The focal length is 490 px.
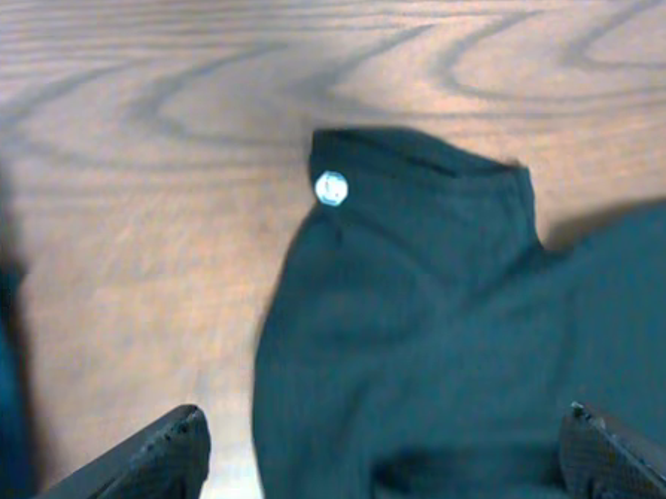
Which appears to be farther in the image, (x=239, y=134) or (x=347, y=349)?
(x=239, y=134)

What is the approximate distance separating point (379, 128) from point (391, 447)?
0.673 feet

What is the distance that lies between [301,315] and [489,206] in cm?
14.2

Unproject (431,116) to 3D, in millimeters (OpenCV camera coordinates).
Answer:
(69, -92, 332)

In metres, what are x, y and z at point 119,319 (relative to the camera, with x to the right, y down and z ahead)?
(-0.123, 0.041, 0.296)

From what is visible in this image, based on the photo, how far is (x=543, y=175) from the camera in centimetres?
32.7

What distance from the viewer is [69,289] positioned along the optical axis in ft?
0.981

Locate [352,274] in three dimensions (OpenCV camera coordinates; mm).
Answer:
(13, 16, 305)

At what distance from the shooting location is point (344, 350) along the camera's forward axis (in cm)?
29.6

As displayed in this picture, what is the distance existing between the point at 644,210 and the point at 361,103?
0.215 metres

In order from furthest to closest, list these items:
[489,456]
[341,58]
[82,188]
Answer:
[341,58] > [82,188] > [489,456]

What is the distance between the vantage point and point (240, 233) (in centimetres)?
31.0

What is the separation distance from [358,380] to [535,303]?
0.416 feet

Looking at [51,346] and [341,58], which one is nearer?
[51,346]

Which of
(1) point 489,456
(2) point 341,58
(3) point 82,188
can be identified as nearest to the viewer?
(1) point 489,456

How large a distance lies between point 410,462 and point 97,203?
24.6cm

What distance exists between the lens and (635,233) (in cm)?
31.9

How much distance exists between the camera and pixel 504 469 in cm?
28.5

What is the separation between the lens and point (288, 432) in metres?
0.286

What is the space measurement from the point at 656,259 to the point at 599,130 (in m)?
0.102

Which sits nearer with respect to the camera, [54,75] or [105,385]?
[105,385]

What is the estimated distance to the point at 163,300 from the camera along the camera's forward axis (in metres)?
0.300

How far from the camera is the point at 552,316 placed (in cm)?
30.6
